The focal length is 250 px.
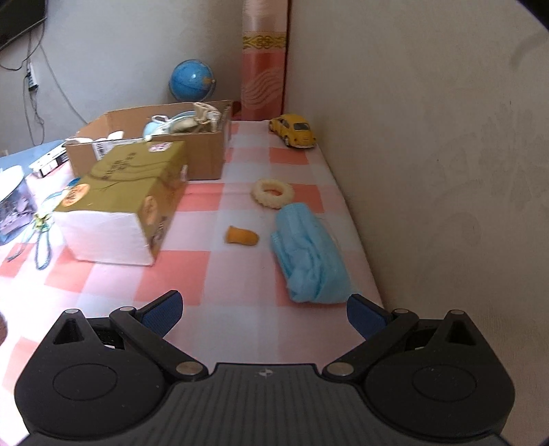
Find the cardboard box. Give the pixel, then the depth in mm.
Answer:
(205, 154), 278 mm

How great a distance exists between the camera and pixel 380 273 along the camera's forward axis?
20.4cm

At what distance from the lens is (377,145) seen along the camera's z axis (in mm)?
212

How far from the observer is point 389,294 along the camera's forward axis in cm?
18.5

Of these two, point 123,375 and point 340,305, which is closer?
point 123,375

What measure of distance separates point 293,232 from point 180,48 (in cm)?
124.7

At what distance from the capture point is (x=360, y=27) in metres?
0.202

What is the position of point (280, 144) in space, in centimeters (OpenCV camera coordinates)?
(2.2, -14.6, 39.8)

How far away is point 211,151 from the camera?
10.92 inches

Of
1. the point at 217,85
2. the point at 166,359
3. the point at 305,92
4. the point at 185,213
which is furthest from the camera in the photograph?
the point at 217,85

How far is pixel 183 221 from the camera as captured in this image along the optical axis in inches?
9.63

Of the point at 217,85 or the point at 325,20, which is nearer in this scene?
the point at 325,20

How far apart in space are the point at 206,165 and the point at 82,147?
0.175 metres

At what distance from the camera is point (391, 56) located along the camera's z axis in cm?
16.1

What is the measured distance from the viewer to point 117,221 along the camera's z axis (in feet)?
0.545

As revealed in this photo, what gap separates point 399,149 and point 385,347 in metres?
0.165

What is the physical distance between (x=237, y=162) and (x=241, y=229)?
153mm

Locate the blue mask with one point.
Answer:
[310,254]

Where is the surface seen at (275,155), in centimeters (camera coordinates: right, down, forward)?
(1.3, -11.5, 36.2)
